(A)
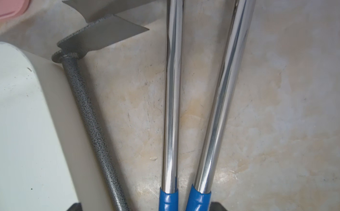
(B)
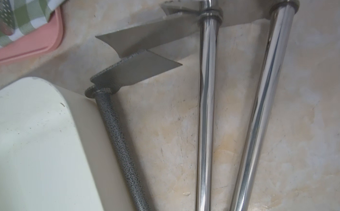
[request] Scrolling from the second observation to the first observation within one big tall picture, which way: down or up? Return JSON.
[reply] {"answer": "down"}
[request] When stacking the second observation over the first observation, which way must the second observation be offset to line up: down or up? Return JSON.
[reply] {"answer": "up"}
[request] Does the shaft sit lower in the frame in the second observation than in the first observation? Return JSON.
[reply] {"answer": "yes"}
